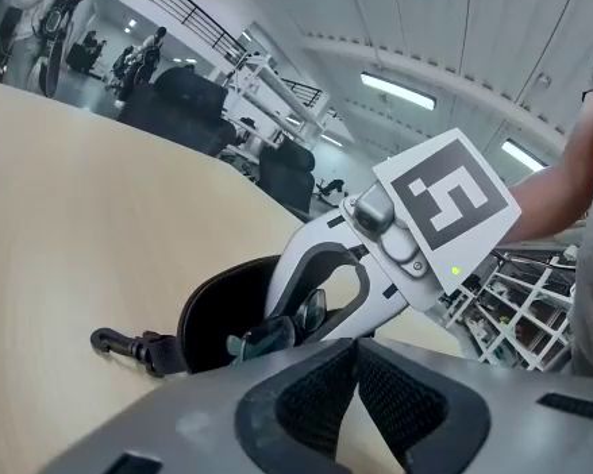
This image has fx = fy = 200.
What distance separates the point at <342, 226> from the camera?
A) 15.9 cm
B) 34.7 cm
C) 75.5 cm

A

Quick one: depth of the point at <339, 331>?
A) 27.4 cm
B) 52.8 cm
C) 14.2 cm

C

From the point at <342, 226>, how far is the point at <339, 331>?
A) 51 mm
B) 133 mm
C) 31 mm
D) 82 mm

D

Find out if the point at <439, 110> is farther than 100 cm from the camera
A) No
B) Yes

B

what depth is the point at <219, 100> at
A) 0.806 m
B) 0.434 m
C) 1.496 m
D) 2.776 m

A

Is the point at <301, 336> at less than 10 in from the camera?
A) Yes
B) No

A

